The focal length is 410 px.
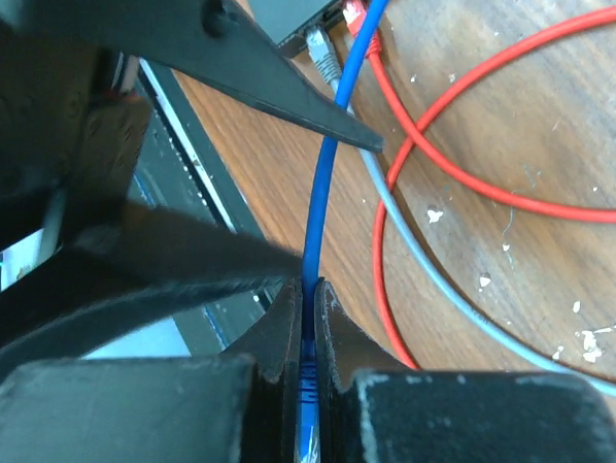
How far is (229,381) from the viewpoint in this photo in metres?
0.035

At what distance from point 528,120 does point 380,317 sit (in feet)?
0.478

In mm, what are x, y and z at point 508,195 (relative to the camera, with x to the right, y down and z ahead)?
(105, -19, 210)

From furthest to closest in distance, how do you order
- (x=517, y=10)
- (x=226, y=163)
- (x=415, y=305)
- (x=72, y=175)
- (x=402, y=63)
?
1. (x=226, y=163)
2. (x=415, y=305)
3. (x=402, y=63)
4. (x=517, y=10)
5. (x=72, y=175)

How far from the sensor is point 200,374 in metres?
0.033

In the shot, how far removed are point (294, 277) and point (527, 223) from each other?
5.59 inches

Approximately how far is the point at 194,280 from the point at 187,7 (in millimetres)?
74

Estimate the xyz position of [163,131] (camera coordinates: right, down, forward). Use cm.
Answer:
(-12.8, -8.8, 35.9)

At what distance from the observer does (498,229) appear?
221mm

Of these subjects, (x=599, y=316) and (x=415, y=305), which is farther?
(x=415, y=305)

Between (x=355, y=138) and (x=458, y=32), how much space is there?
13.0 cm

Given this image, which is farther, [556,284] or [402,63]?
[402,63]

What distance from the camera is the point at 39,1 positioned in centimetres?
5.5

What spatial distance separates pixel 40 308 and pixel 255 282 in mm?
64

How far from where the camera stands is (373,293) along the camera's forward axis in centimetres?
27.4

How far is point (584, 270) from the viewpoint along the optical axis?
20.2 centimetres

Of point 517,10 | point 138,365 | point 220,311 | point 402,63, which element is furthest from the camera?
point 220,311

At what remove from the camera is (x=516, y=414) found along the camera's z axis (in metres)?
0.031

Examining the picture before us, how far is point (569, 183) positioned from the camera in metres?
0.199

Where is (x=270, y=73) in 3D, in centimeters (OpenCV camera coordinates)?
(-0.9, -3.9, 10.0)

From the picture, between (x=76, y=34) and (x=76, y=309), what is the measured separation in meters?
0.062

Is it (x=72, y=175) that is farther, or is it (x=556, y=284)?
(x=556, y=284)

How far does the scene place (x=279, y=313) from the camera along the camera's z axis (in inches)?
4.04
